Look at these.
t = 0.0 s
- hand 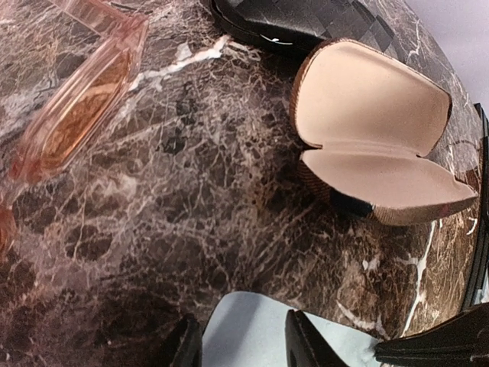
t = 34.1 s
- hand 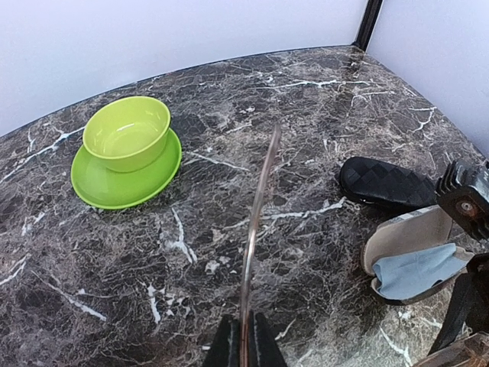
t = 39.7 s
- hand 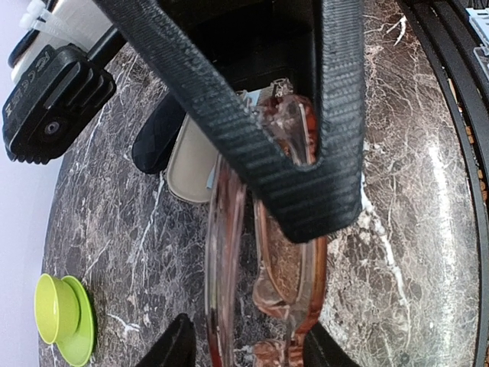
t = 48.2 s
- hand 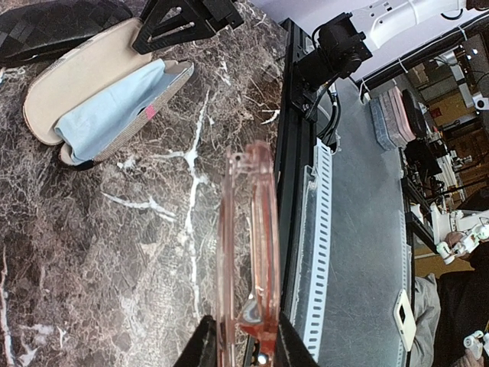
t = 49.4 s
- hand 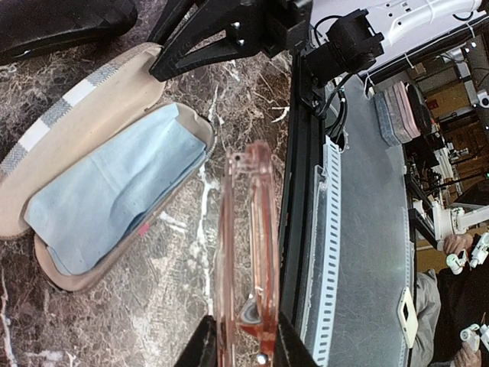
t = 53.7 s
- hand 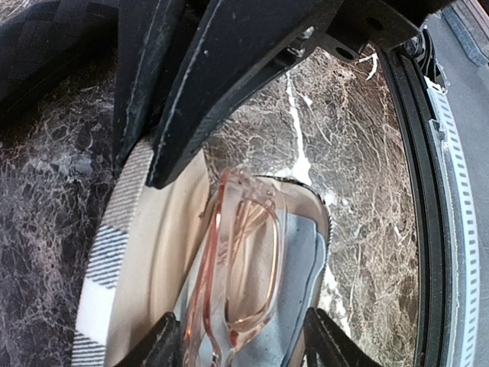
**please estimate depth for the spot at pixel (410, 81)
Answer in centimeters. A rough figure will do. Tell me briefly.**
Depth: 24 centimeters.

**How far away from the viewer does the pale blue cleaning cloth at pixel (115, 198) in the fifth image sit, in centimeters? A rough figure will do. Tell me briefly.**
17 centimeters from the camera.

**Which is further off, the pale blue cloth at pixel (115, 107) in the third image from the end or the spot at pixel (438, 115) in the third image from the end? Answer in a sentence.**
The more distant is the spot at pixel (438, 115) in the third image from the end.

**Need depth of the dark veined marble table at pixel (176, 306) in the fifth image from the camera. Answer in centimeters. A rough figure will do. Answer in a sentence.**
The camera is 20 centimeters from the dark veined marble table at pixel (176, 306) in the fifth image.

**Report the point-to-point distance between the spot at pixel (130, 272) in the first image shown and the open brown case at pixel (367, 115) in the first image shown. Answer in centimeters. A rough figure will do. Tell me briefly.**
Around 15 centimeters.

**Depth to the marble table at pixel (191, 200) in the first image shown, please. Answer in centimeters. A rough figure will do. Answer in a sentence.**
That's 11 centimeters.

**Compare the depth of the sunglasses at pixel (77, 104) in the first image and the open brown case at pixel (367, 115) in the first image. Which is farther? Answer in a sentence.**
I'd go with the open brown case.

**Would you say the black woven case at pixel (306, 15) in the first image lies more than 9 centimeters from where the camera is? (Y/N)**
Y

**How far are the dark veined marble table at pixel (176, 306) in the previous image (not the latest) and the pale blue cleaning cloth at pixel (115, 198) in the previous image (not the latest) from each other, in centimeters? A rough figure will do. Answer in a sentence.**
That's roughly 10 centimeters.

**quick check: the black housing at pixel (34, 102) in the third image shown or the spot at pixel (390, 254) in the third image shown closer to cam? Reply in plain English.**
The black housing at pixel (34, 102) in the third image shown, I think.

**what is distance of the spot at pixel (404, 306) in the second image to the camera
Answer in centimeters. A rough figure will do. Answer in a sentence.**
I'd estimate 23 centimeters.

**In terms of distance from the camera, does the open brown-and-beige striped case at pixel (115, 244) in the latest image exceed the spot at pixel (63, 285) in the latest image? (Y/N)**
N

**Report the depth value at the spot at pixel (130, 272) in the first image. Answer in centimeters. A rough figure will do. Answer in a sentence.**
It's about 10 centimeters away.

